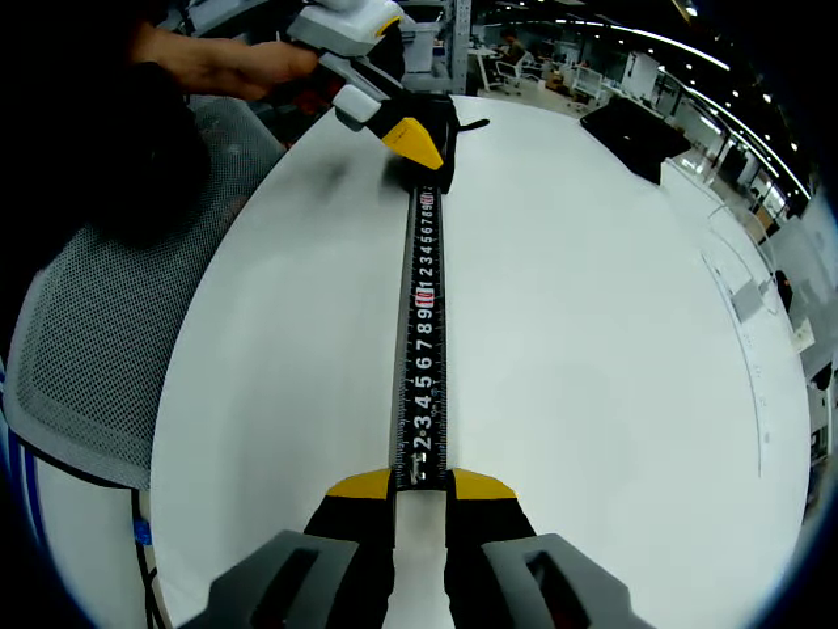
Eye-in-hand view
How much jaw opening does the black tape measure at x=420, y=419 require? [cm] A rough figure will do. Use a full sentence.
A grasp on the black tape measure at x=420, y=419 requires a jaw opening of about 2 centimeters.
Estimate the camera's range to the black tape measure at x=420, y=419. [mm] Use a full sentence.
Relative to the camera, the black tape measure at x=420, y=419 sits at a depth of 119 millimeters.
